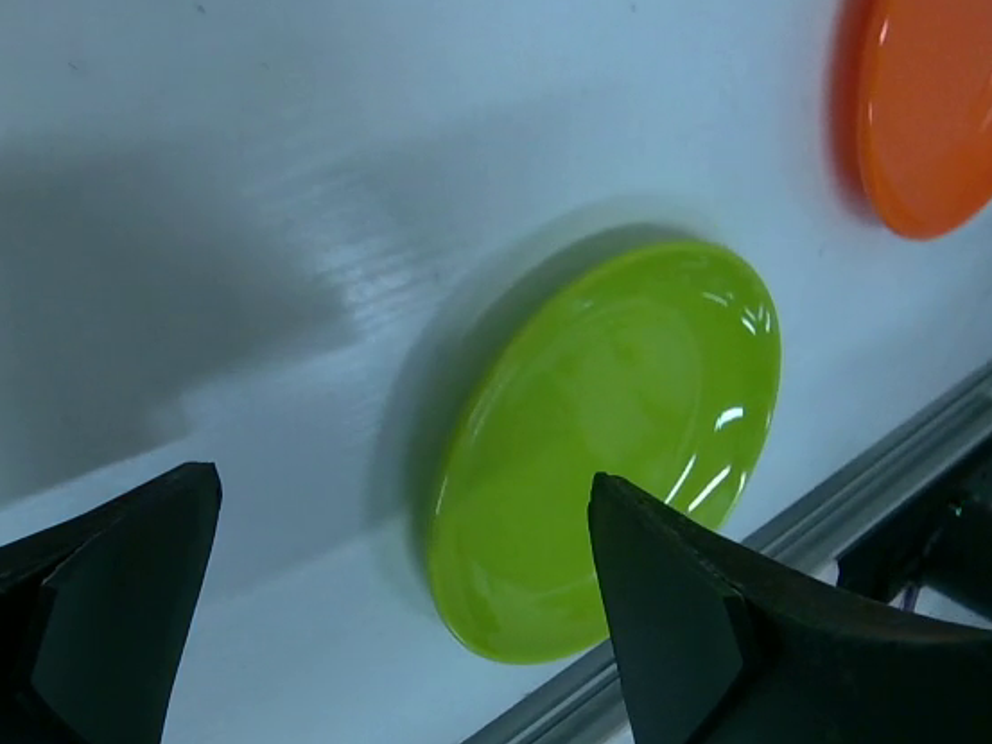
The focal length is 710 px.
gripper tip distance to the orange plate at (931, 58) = 10 inches
